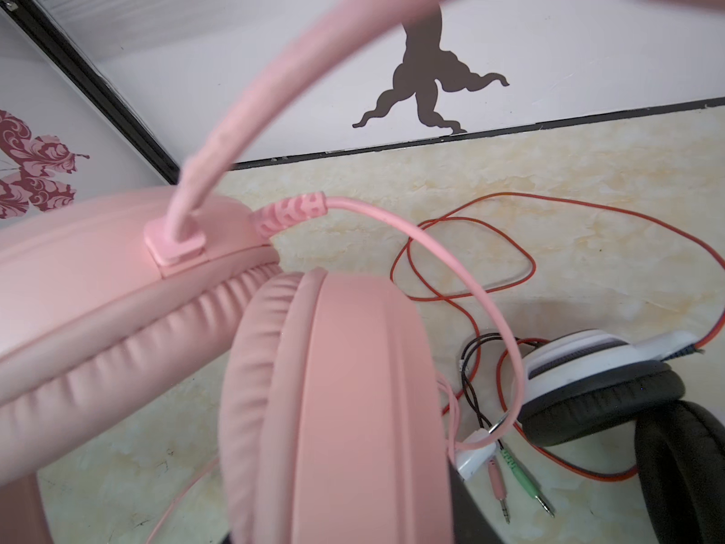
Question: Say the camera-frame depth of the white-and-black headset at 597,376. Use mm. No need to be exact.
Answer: approximately 189 mm

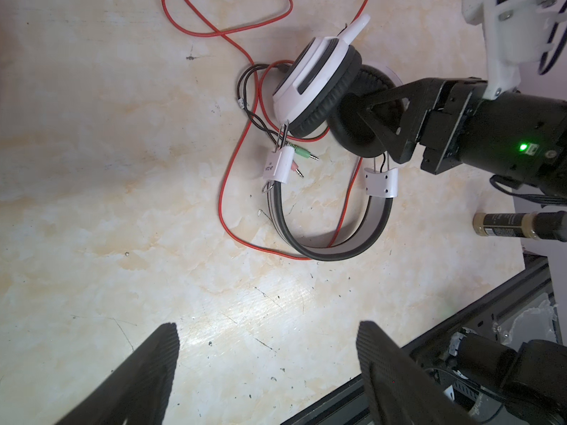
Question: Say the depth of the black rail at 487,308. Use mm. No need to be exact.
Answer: approximately 450 mm

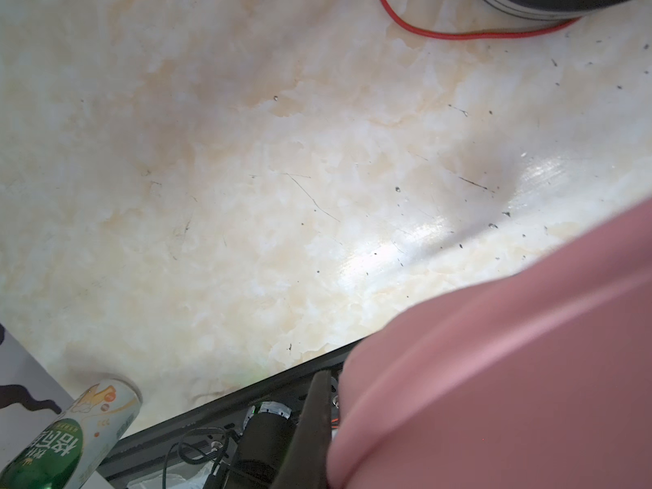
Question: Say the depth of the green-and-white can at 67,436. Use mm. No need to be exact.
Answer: approximately 294 mm

